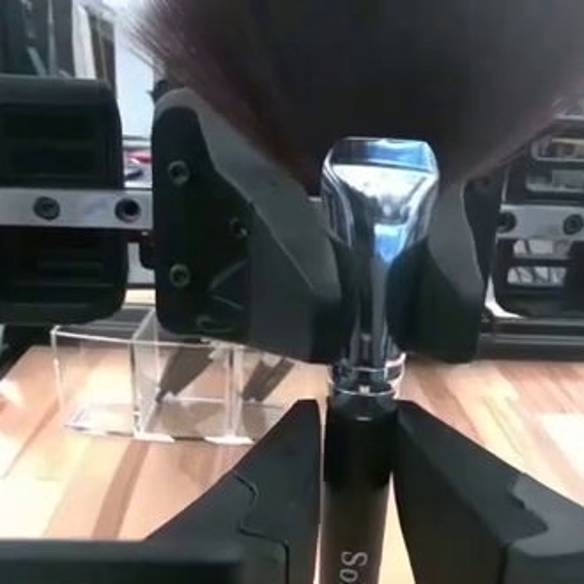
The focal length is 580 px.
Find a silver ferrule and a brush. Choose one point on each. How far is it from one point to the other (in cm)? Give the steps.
Silver ferrule: pixel (381, 170), depth ≈ 9.3 cm
Brush: pixel (386, 94), depth ≈ 9.7 cm
Offset in the image plane ≈ 1.4 cm
Depth offset = 9.7 - 9.3 = 0.4 cm
Distance = √(offset in the image plane² + depth offset²) = √(1.4² + 0.4²) = 1.5 cm
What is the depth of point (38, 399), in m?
0.454
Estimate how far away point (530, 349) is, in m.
0.580
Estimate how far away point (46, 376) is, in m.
0.489
